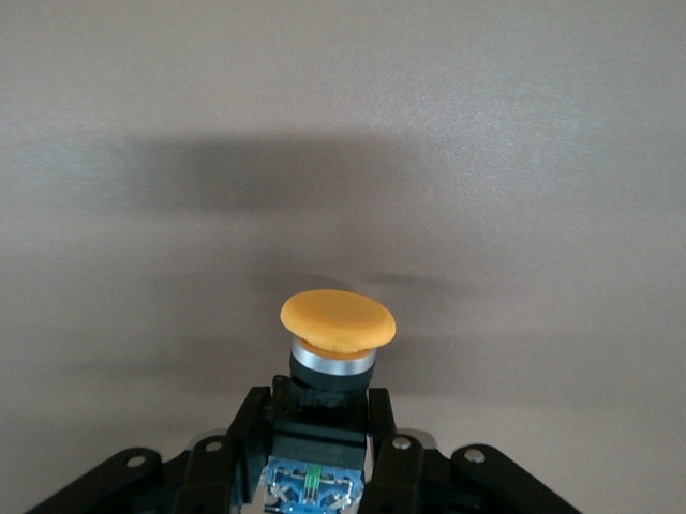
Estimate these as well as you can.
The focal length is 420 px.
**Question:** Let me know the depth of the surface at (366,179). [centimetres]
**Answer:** 16.6 centimetres from the camera.

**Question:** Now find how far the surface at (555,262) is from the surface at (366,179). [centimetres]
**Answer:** Straight line: 8.5 centimetres.

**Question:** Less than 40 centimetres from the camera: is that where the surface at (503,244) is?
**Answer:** Yep.

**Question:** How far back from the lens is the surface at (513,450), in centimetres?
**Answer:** Roughly 19.0 centimetres.

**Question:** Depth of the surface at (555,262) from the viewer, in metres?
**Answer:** It's about 0.169 metres away.

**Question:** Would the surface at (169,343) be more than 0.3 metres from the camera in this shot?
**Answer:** Nope.

